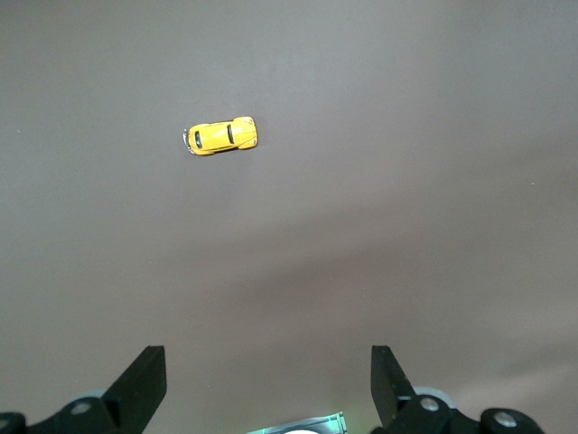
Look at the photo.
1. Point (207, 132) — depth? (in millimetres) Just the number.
540
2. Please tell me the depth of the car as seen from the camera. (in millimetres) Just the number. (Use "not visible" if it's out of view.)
541
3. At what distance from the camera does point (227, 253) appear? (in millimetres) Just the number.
603
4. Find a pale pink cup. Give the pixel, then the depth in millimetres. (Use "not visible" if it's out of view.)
not visible
